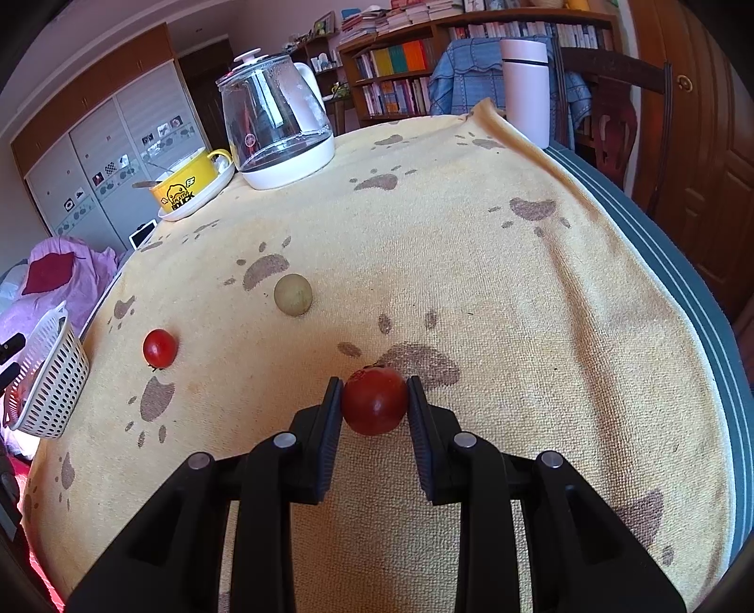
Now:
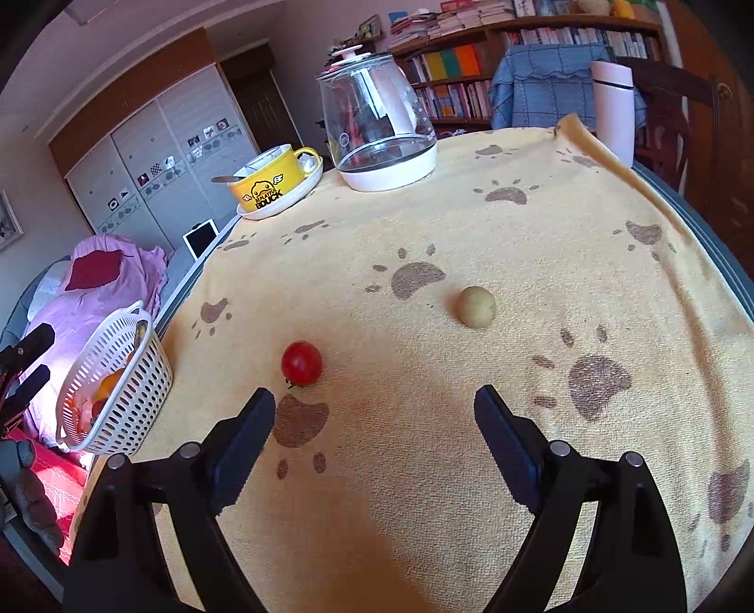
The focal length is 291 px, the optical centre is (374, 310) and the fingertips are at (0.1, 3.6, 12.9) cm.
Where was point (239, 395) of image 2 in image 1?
[125, 379]
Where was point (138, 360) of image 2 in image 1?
[56, 351]
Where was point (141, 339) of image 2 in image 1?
[60, 333]
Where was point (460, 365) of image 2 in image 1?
[273, 351]
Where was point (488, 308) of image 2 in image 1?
[296, 295]
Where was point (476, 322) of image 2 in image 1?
[289, 310]
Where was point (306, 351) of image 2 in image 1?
[161, 338]
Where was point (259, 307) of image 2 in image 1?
[152, 303]
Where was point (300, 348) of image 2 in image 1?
[157, 335]
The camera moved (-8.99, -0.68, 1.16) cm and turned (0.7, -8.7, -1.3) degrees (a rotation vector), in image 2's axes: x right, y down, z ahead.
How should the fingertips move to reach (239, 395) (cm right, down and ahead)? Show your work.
Match in image 1: (125, 379)
Lens distortion: too large to triangulate
Depth ≈ 20.8 cm
Right of the camera ≈ -10.8 cm
Down from the camera ≈ 6.8 cm
Offset = (right, down, depth) - fingertips = (-10.8, 6.8, 20.8) - (0.1, 3.6, 12.9) = (-10.9, 3.2, 7.9) cm
If I closed now, would that point be between the fingertips? no
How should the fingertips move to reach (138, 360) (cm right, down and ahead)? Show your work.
Match in image 1: (56, 351)
Lens distortion: too large to triangulate
Depth ≈ 18.4 cm
Right of the camera ≈ -20.0 cm
Down from the camera ≈ 4.3 cm
Offset = (right, down, depth) - fingertips = (-20.0, 4.3, 18.4) - (0.1, 3.6, 12.9) = (-20.1, 0.7, 5.5) cm
If I closed now, would that point be between the fingertips? no
